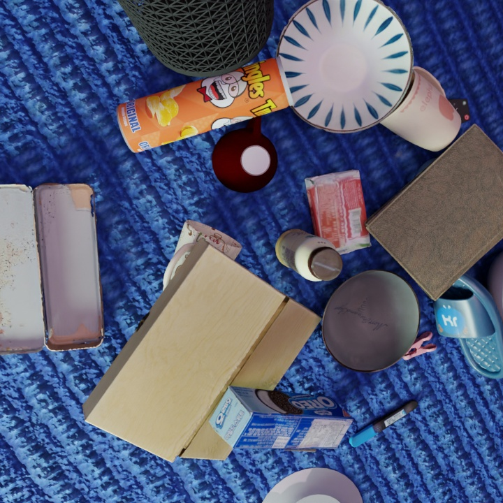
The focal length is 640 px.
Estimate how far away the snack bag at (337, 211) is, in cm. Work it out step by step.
Opposite edges: (331, 173), (346, 253)
Real size ~ 11.6 cm
Apparent size = sqrt((346 - 331)**2 + (253 - 173)**2) = 81 px
Distance from the camera = focal length * real size / apparent size = 640 * 11.6 / 81 = 91.7 cm
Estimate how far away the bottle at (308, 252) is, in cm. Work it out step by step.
Opposite edges: (277, 240), (340, 271)
Real size ~ 9.3 cm
Apparent size = sqrt((340 - 277)**2 + (271 - 240)**2) = 70 px
Distance from the camera = focal length * real size / apparent size = 640 * 9.3 / 70 = 85.0 cm
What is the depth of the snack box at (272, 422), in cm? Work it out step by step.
Opposite edges: (212, 413), (348, 428)
Real size ~ 18.4 cm
Apparent size = sqrt((348 - 212)**2 + (428 - 413)**2) = 137 px
Distance from the camera = focal length * real size / apparent size = 640 * 18.4 / 137 = 86.0 cm
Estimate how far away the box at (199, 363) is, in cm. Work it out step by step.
Opposite edges: (260, 278), (141, 449)
Real size ~ 26.8 cm
Apparent size = sqrt((260 - 141)**2 + (449 - 278)**2) = 208 px
Distance from the camera = focal length * real size / apparent size = 640 * 26.8 / 208 = 82.5 cm
